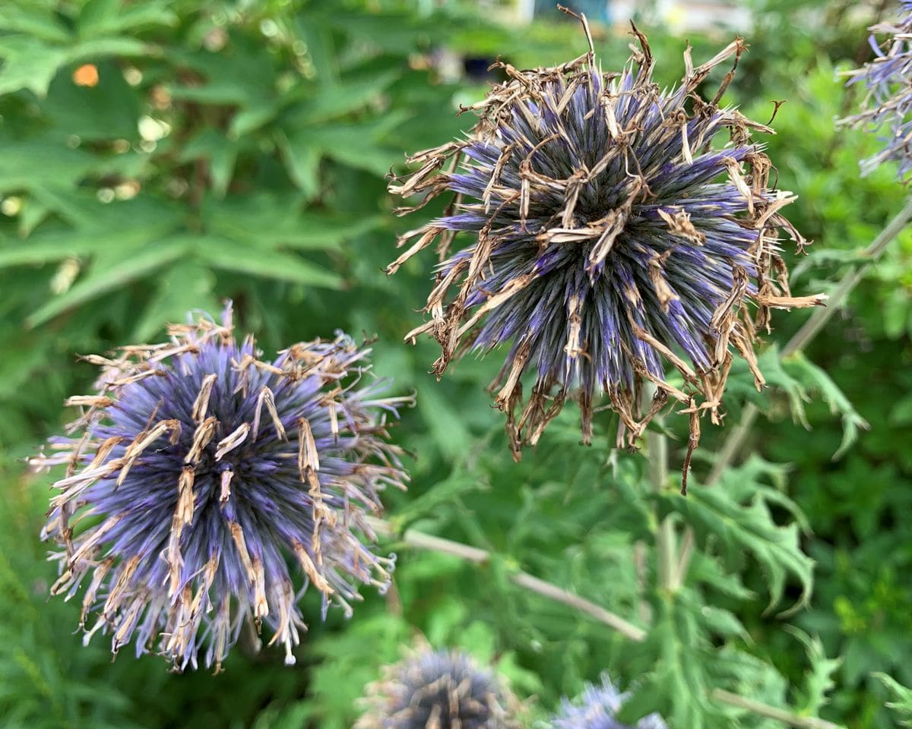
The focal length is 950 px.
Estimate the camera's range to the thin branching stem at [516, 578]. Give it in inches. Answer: 5.5 in or so.
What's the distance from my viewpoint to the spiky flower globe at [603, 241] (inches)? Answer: Depth: 3.6 in.
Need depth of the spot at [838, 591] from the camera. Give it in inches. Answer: The camera is 7.3 in from the spot at [838, 591].
